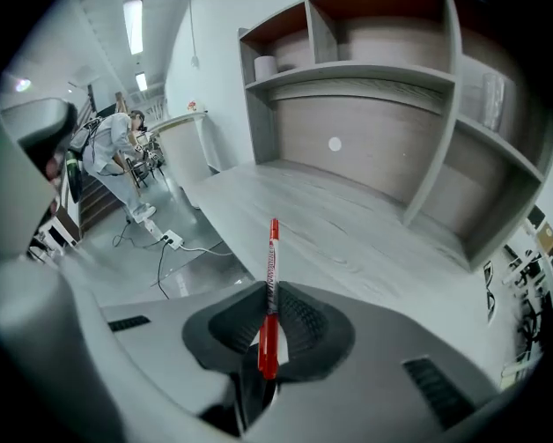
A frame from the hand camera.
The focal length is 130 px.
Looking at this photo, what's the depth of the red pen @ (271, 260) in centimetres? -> approximately 12.3 cm
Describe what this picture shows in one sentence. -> A gripper holds a red marker pen in front of a pale wooden desk with shelves, while a person bends over in the background.
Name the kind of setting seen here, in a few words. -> An indoor workspace or lab
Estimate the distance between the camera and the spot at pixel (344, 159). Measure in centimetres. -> approximately 41.5 cm
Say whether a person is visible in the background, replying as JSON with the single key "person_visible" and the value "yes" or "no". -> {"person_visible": "yes"}
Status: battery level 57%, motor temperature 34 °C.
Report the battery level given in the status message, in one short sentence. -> The battery level is 57%.
